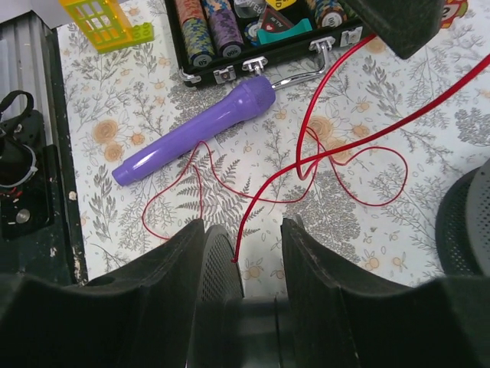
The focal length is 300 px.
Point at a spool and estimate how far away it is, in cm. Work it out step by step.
Pixel: (227, 36)
Edges: (212, 38), (238, 29)
Apparent size = sqrt((238 - 212)^2 + (38 - 29)^2) = 28 px
Actual size ≈ 3.9 cm
Depth = focal length * actual size / apparent size = 300 * 3.9 / 28 = 41.8 cm
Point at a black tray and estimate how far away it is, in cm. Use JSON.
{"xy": [223, 69], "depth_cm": 40.5}
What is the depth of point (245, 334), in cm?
20.0
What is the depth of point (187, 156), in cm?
40.6
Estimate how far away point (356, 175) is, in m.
0.365
